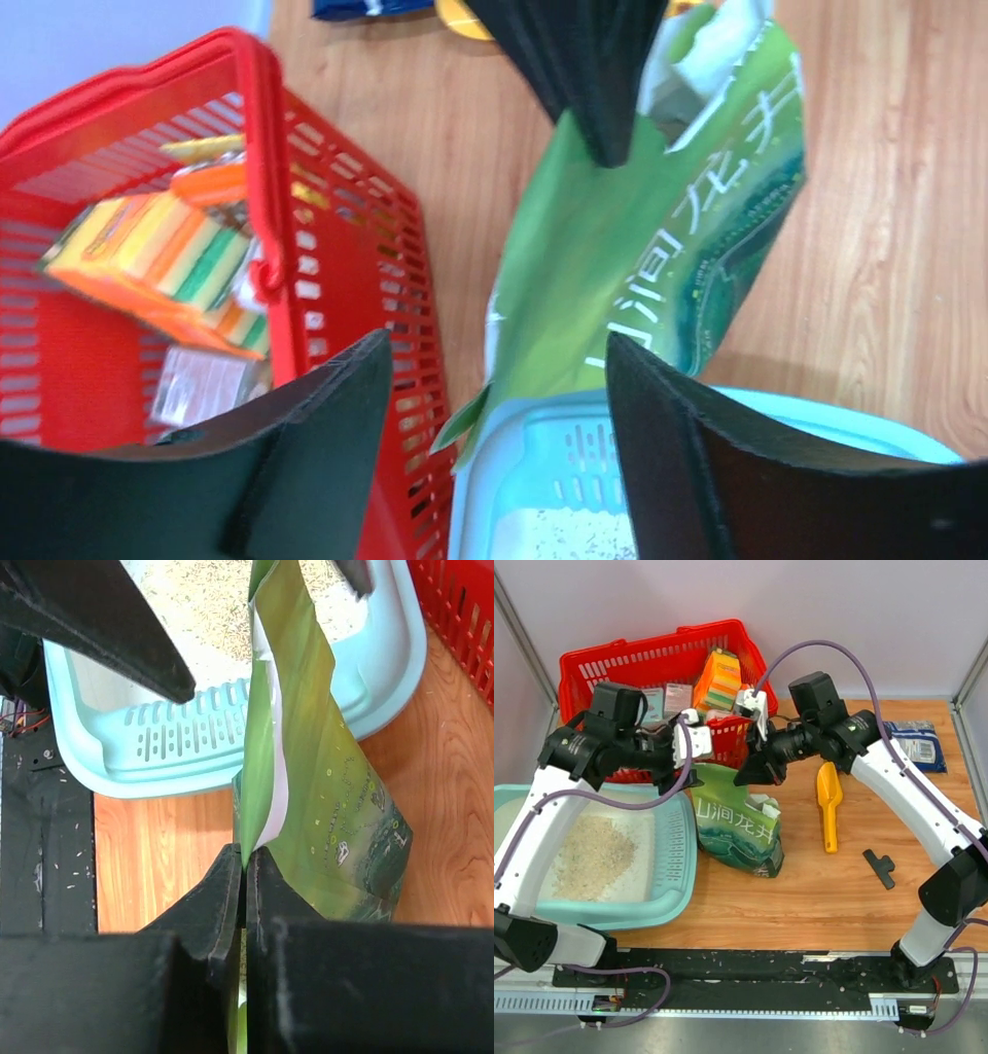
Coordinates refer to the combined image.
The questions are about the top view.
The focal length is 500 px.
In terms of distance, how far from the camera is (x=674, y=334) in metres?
0.282

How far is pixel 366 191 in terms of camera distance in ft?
1.268

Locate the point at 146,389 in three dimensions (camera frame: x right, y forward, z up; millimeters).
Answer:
(-335, 468, -98)

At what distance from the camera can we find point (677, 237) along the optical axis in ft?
0.807

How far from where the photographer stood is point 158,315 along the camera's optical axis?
0.412 m

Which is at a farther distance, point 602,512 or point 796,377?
point 796,377

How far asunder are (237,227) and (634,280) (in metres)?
0.333

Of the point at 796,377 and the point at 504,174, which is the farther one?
the point at 504,174

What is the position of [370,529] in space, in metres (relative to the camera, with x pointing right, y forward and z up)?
(-0.081, 0.307, -0.150)

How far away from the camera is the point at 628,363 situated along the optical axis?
0.126 metres

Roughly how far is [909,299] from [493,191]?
33.9cm

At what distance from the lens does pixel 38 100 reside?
0.427 meters

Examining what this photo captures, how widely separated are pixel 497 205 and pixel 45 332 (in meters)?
0.392

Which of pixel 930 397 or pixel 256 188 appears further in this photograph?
pixel 930 397

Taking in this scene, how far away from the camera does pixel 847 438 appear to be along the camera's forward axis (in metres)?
0.280

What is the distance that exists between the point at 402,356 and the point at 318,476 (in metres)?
0.310

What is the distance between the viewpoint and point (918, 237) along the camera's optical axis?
14.15 inches
